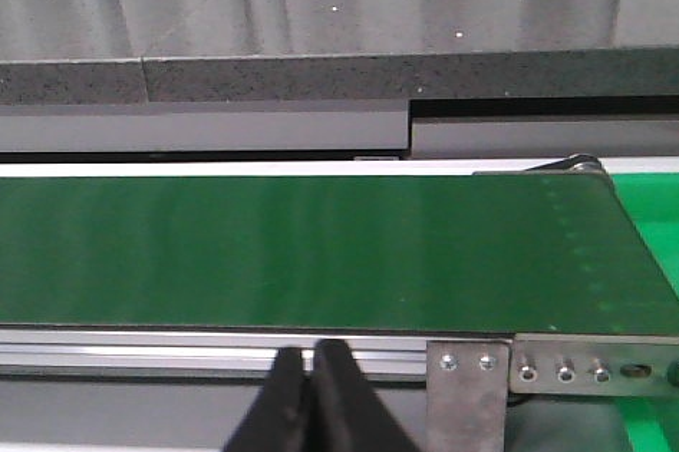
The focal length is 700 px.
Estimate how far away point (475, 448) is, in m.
0.314
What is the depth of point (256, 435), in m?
0.084
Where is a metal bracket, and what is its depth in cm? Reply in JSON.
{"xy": [468, 370], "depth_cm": 29.4}
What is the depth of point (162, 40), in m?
0.636
